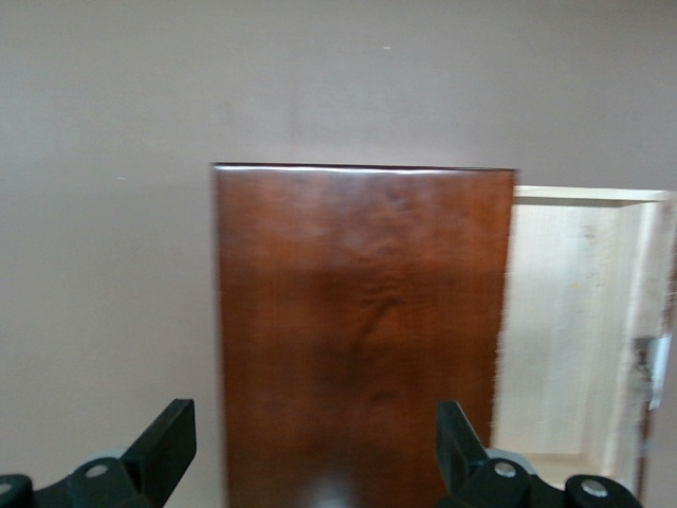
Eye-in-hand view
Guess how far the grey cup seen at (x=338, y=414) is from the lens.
can't see any grey cup
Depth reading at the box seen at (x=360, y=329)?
366 mm
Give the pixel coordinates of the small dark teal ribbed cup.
no small dark teal ribbed cup visible
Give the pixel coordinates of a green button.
not in frame
